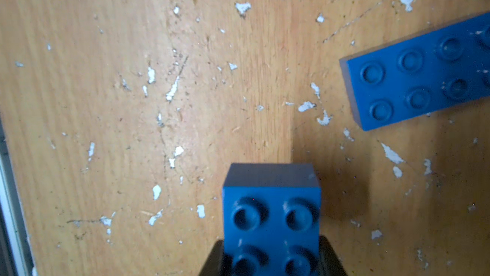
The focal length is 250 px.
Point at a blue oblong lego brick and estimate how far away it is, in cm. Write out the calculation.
Location: (458, 59)
Opposite edges: (420, 34), (442, 108)
Size in the image = sqrt((442 - 420)^2 + (108 - 34)^2) = 77 px
True size: about 3.1 cm
Distance = focal length * true size / size in the image = 250 * 3.1 / 77 = 10.1 cm
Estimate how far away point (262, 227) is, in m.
0.079
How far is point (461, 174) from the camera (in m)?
0.132
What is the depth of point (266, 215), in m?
0.079
